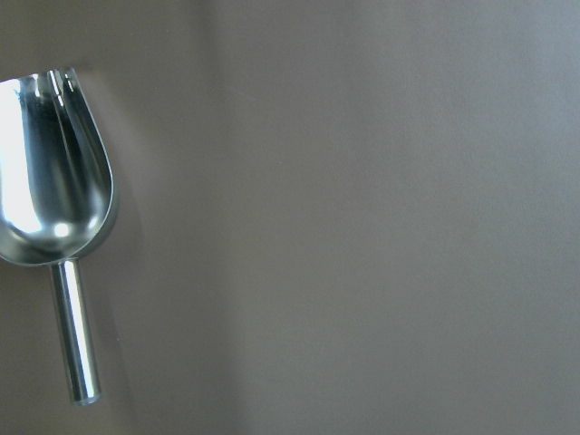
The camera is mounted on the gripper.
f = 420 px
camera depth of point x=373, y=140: 31.7 cm
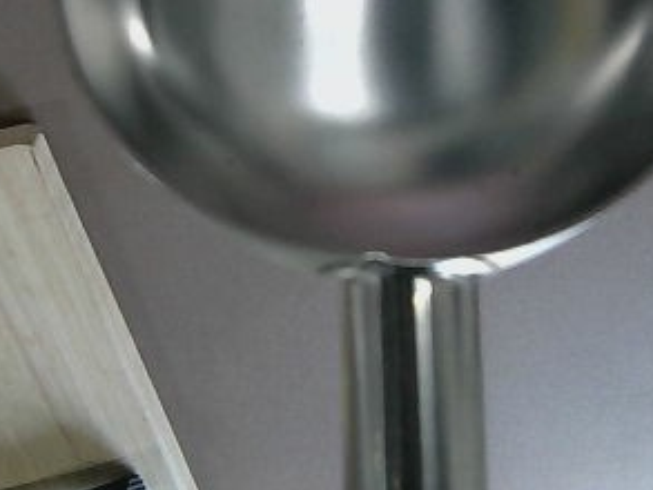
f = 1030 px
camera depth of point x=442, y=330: 11.2 cm
